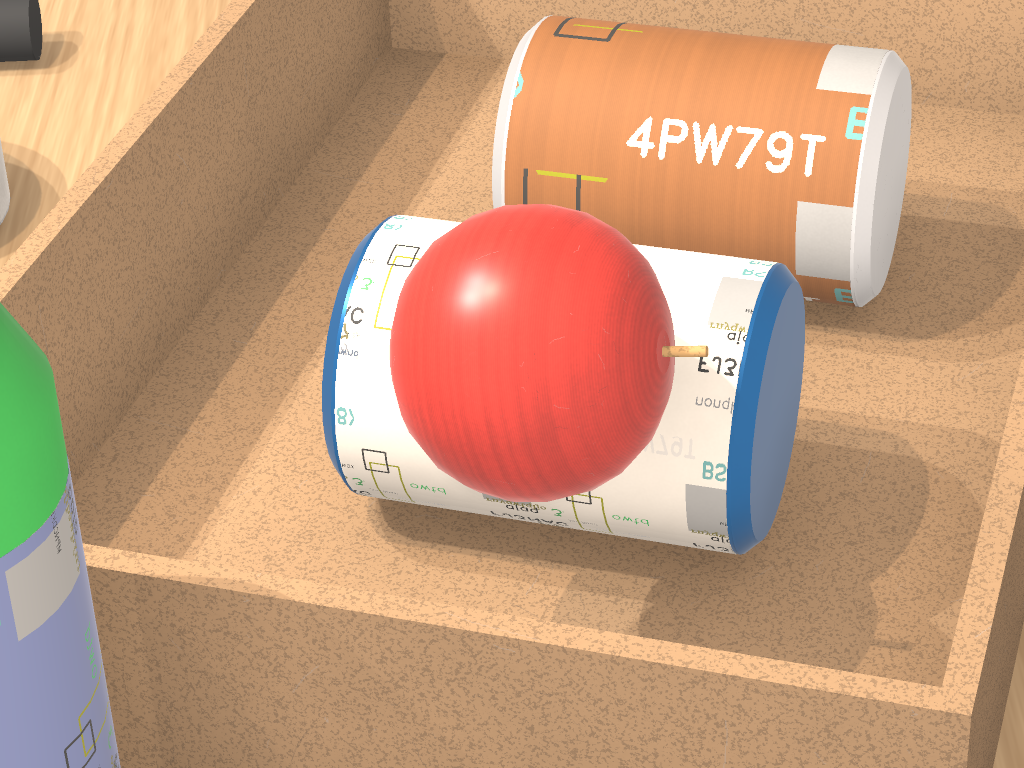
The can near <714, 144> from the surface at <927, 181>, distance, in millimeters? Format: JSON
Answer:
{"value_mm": 122}
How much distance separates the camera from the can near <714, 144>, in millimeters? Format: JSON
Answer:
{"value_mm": 704}
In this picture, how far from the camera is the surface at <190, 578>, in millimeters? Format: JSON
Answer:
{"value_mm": 536}
